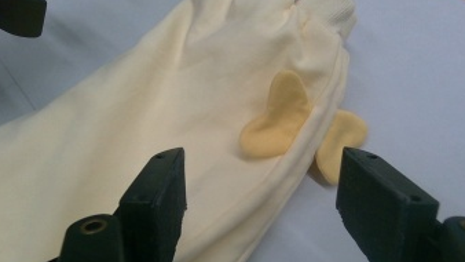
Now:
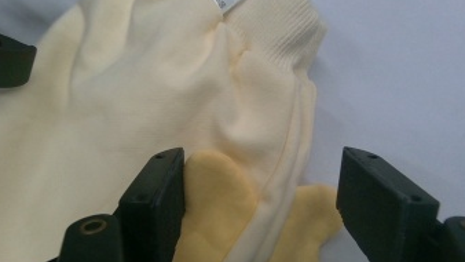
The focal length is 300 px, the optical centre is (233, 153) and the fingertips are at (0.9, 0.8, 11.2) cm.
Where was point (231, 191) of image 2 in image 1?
[301, 97]
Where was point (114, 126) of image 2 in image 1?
[223, 65]
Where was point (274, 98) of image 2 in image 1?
[327, 48]
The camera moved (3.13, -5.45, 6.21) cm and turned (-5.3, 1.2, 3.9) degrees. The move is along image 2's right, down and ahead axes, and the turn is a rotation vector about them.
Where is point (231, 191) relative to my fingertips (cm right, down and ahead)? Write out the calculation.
Same point in image 1: (301, 97)
Lens distortion: small
Corrected for the turn = (301, 97) rotated by (5.3, -1.2, -3.9) degrees = (291, 64)
Disparity in y = 64 − 191 = -127 px
Pixels from centre = 64 − 153 = -89 px
Depth = (focal length × move down − pixels from centre × move ahead) ÷ disparity = (300 × (-5.45) − (-89) × 6.21) ÷ (-127) = (-1635 − (-552.69)) ÷ (-127) = -1082.31 ÷ (-127) = 8.5 cm
Right of the camera = (x − centre x) × depth ÷ focal length = (231 − 233) × 8.5 ÷ 300 = -0.1 cm
Down from the camera = (y − centre y) × depth ÷ focal length = (191 − 153) × 8.5 ÷ 300 = 1.1 cm
Offset = (right, down, depth) − fingertips = (-0.1, 1.1, 8.5) − (0.9, 0.8, 11.2) = (-1.0, 0.3, -2.7) cm
If I closed now, would that point be between the fingertips? maybe
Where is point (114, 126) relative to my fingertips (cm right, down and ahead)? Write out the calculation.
Same point in image 1: (223, 65)
Lens distortion: small
Corrected for the turn = (223, 65) rotated by (5.3, -1.2, -3.9) degrees = (209, 35)
Disparity in x = 209 − 114 = 95 px
Pixels from centre = 209 − 233 = -24 px
Depth = (focal length × move right − pixels from centre × move ahead) ÷ disparity = (300 × 3.13 − (-24) × 6.21) ÷ 95 = (939 − (-149.04)) ÷ 95 = 1088.04 ÷ 95 = 11.5 cm
Right of the camera = (x − centre x) × depth ÷ focal length = (114 − 233) × 11.5 ÷ 300 = -4.6 cm
Down from the camera = (y − centre y) × depth ÷ focal length = (126 − 153) × 11.5 ÷ 300 = -1.0 cm
Offset = (right, down, depth) − fingertips = (-4.6, -1.0, 11.5) − (0.9, 0.8, 11.2) = (-5.5, -1.8, 0.3) cm
If I closed now, would that point be between the fingertips? no
